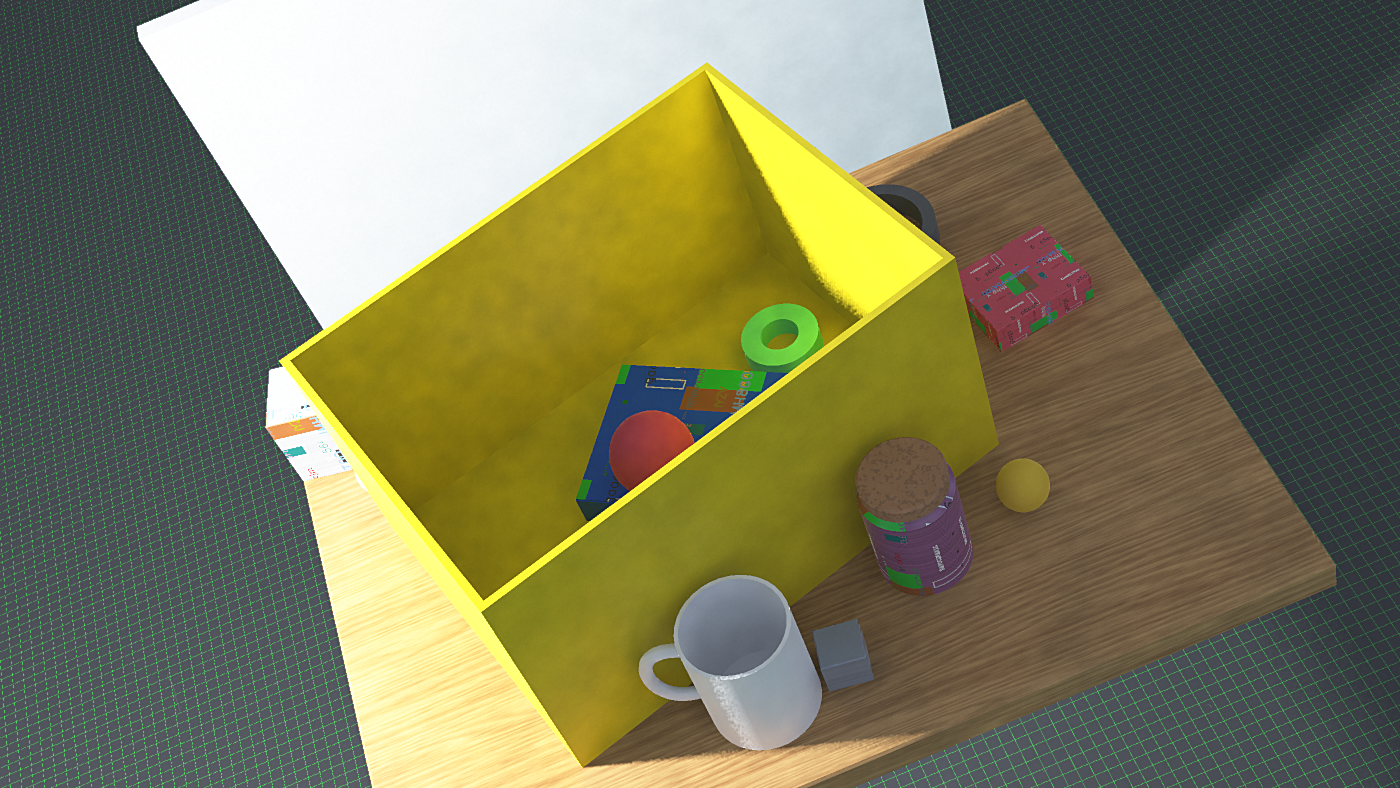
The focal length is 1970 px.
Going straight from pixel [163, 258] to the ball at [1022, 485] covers 2.20 m.
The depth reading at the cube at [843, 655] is 1.39 m.
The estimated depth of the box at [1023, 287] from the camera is 1.56 m.
